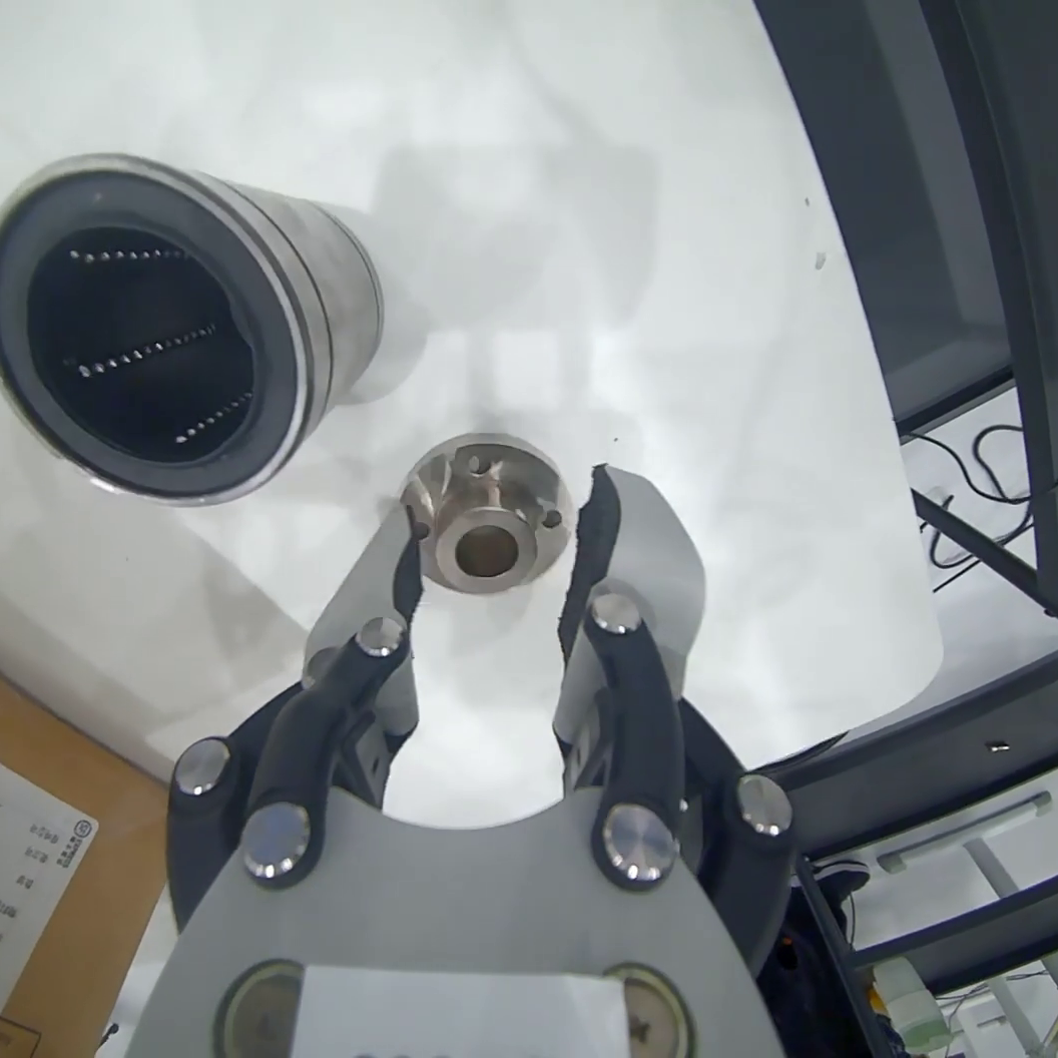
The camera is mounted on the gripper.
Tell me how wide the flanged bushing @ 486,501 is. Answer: 3.8 cm
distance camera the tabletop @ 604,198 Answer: 11.5 cm
